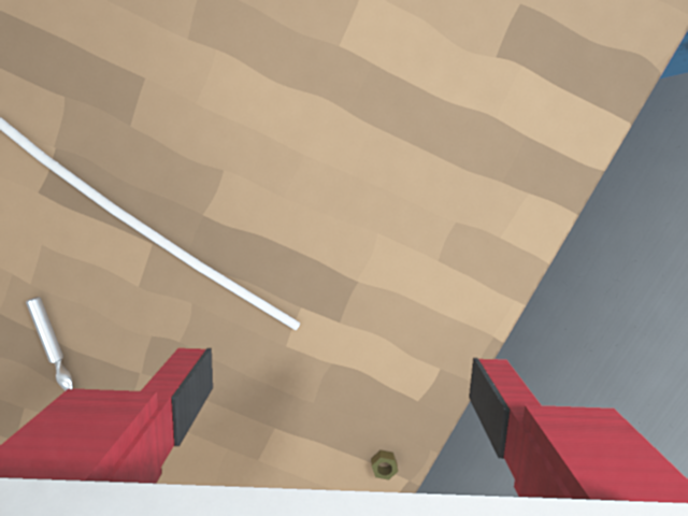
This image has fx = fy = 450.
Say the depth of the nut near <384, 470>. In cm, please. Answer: 24.4 cm
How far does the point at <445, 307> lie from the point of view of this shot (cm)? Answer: 22.3 cm
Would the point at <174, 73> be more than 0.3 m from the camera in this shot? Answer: no
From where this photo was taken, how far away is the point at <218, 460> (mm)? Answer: 249 mm
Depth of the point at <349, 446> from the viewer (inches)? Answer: 9.6 in
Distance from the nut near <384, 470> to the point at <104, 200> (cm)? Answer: 19.9 cm
